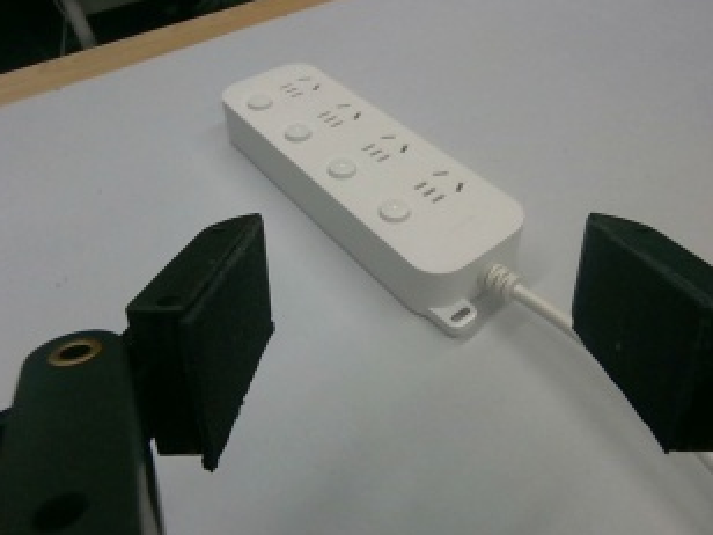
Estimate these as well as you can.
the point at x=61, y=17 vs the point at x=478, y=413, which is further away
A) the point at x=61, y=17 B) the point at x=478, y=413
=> A)
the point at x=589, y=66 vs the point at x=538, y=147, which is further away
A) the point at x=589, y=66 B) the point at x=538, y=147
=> A)
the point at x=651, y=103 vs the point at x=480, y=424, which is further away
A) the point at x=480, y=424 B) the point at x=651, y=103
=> B)
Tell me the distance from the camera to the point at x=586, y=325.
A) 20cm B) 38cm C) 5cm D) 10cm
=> D)
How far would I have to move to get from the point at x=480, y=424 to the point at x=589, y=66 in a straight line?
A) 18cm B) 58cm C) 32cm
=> C)
